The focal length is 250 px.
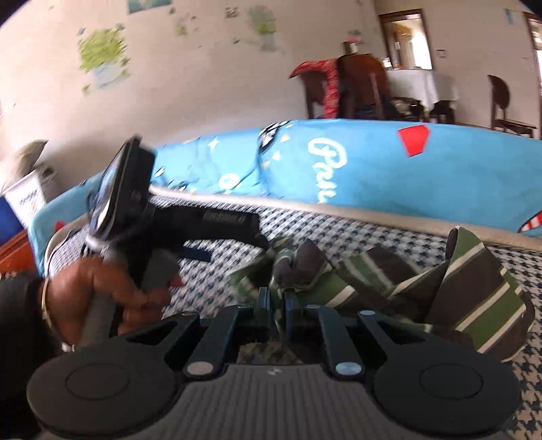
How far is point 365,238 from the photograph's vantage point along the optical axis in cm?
39.4

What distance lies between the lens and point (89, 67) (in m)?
0.940

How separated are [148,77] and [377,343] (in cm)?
172.1

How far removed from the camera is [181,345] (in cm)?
6.9

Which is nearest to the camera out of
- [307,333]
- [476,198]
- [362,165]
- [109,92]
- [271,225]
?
[307,333]

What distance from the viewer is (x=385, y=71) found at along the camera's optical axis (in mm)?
1134

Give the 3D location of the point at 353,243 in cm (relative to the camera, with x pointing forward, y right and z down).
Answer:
(38.8, 12.7, 1.3)

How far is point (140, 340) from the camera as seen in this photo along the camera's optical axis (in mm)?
67

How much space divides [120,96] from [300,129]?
1.317 metres

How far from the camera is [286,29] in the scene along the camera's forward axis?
160.0 centimetres

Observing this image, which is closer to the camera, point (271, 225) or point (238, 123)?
point (271, 225)

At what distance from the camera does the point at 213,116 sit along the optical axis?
1.536 m

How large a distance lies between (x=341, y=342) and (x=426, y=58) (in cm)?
447.5

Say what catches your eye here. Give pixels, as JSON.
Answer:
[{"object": "crumpled green-striped knit garment", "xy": [474, 301]}]

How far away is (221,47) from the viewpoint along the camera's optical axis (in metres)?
1.384

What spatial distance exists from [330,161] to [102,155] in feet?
4.550

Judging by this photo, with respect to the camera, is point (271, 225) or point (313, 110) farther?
point (313, 110)

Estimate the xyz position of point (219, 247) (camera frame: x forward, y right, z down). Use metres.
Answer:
(0.478, -0.103, 0.023)
